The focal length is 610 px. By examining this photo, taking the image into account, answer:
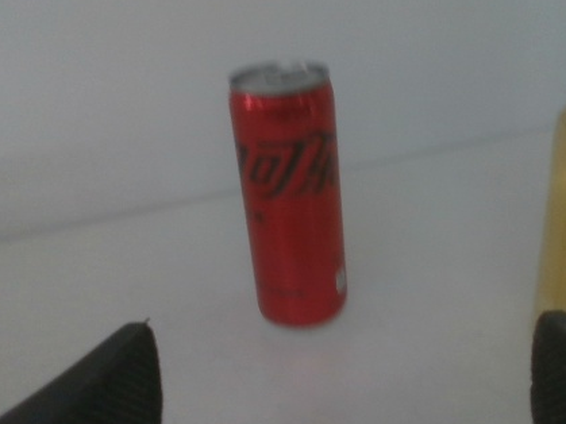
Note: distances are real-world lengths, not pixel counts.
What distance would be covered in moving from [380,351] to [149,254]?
0.20 metres

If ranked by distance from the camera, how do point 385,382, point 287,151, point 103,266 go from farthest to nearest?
point 103,266 > point 385,382 > point 287,151

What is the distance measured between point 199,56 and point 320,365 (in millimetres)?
273

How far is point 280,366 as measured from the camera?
0.35m

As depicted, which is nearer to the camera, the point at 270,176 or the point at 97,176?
the point at 270,176

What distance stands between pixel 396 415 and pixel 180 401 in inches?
4.51

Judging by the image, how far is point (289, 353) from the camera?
1.183 ft

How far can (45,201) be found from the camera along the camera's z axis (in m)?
0.51

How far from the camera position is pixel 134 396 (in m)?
0.11

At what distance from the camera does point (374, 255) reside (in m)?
0.45

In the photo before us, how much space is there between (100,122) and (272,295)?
0.23 m

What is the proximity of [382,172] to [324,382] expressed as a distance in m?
0.28

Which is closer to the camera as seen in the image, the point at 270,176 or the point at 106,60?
the point at 270,176

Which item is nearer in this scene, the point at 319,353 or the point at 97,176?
the point at 319,353

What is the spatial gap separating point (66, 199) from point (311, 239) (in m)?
0.27

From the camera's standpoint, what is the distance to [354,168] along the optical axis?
59.2 centimetres

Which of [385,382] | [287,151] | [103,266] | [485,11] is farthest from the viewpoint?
[485,11]

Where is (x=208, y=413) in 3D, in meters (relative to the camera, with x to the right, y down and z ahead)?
(-0.038, 0.105, 0.323)

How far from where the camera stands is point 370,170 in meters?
0.58

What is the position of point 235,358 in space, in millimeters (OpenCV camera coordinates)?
(-27, 86, 361)

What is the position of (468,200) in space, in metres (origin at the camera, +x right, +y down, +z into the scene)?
(0.159, -0.010, 0.518)

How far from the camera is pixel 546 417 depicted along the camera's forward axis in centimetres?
10.9

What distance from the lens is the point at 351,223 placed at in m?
0.49
